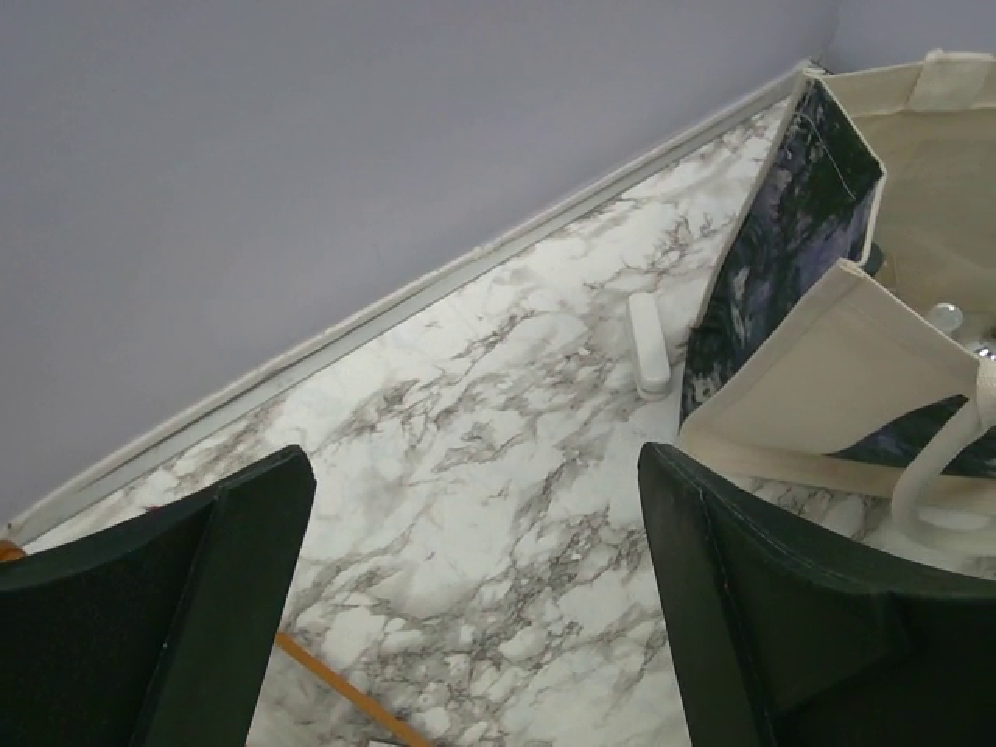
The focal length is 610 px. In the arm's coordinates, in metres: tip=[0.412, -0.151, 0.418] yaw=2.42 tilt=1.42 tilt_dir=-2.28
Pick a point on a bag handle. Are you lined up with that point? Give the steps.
Bag handle: at (970, 424)
Where the gripper would land if lowered vertically: (532, 658)
Error right in the picture ≈ 0.216 m
Error up in the picture ≈ 0.065 m
Picture right, in the arm's axes = (cos(yaw), sin(yaw)) = (cos(2.42), sin(2.42)) = (-0.751, 0.661)
Picture up, in the arm's axes = (-sin(yaw), cos(yaw)) = (-0.661, -0.751)
Move = error right · picture right + error up · picture up = 0.216 · (-0.751, 0.661) + 0.065 · (-0.661, -0.751) = (-0.205, 0.094) m
New position = tip + move = (0.412, -0.151) + (-0.205, 0.094) = (0.207, -0.057) m
Distance to move = √((-0.205)² + 0.094²) = 0.226 m
Lined up (within 0.02 m)? 0.226 ≥ 0.02, so no
